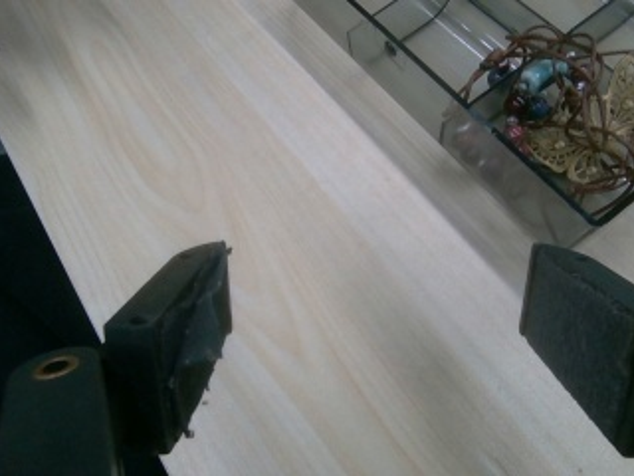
Operator: Estimate how far from the lens the point near x=631, y=96 is. Report lengths in metres. Round it.
Robot: 0.15 meters
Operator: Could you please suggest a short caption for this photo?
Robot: Gripper over a pale wooden surface
Operator: please estimate depth for the spot at x=593, y=70
Report lengths in metres. Round it.
Robot: 0.15 meters
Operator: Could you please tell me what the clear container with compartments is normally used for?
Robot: It is normally used for storing and sorting small items.
Operator: I want to know how far the spot at x=504, y=60 is from the camera. Report lengths in metres. Round it.
Robot: 0.16 meters
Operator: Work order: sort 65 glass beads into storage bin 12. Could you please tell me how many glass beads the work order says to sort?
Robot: The work order says to sort 65 glass beads.
Operator: More than 0.4 meters between the camera and the spot at x=304, y=34? Yes or no?
Robot: no
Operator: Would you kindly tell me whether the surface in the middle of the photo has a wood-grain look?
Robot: Yes, the surface has a pale wood-grain look.
